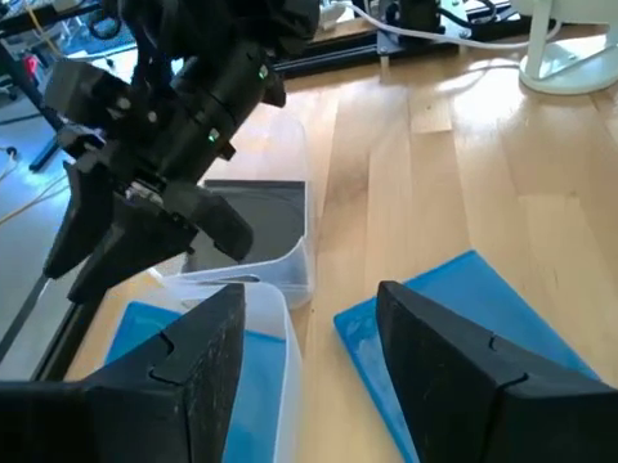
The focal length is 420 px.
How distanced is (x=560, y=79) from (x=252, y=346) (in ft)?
1.488

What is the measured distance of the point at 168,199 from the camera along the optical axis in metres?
0.238

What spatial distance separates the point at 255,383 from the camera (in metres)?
0.331

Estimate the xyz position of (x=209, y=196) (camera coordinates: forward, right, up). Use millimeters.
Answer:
(229, -56, 20)

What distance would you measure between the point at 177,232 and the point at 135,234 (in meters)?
0.026

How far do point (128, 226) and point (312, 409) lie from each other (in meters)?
0.197

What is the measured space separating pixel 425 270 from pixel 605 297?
13.1cm

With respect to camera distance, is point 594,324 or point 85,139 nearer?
point 85,139

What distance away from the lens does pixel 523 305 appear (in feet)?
1.104

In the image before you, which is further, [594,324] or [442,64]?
[442,64]

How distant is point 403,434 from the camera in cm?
29.7

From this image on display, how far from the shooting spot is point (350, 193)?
47.3cm

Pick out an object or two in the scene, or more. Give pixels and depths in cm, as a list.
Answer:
- dark case (277, 216): 47.2 cm

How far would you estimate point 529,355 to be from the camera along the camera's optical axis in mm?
70

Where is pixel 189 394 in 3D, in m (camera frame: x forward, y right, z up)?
(0.061, -0.018, -0.024)

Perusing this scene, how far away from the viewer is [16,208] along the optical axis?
2.333 m

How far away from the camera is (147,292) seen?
44.0cm

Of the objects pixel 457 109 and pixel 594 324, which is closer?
pixel 594 324
